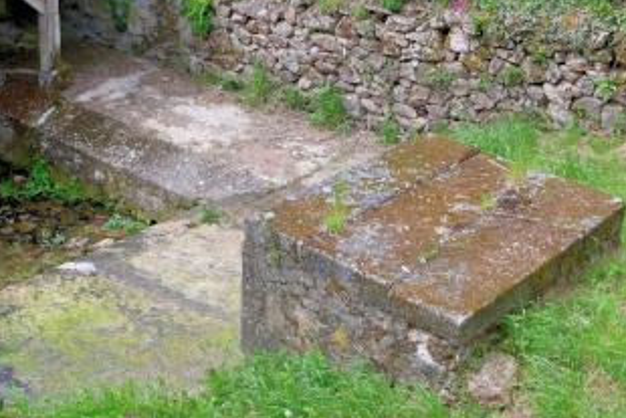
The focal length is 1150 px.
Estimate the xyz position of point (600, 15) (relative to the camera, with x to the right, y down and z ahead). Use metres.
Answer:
(2.19, -1.48, 8.94)

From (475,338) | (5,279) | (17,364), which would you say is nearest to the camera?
(475,338)

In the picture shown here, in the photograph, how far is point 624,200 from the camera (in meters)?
7.27

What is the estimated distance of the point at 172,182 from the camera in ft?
31.8

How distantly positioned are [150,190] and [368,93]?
2.19m

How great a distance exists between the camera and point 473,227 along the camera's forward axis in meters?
6.31

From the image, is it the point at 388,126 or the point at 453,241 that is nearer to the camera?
the point at 453,241

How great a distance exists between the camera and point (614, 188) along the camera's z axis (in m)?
7.65

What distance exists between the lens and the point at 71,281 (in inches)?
317

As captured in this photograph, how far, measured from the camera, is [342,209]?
21.2ft

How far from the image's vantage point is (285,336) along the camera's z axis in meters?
6.34

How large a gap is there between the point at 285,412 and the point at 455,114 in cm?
485

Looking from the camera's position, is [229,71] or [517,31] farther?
[229,71]

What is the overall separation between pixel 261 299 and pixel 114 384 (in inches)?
38.5

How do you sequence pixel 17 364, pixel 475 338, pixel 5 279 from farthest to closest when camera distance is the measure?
1. pixel 5 279
2. pixel 17 364
3. pixel 475 338

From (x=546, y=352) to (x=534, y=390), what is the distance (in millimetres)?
264

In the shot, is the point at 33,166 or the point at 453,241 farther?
the point at 33,166

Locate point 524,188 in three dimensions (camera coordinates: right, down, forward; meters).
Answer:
(1.21, -0.12, 6.70)

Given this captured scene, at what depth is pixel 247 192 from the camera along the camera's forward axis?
30.9ft

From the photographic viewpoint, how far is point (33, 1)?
11.3m

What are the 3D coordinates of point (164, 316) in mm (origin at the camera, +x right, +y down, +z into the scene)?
(-979, 705, 7571)

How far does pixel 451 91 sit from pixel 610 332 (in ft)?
14.9

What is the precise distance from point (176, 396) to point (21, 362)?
143 centimetres
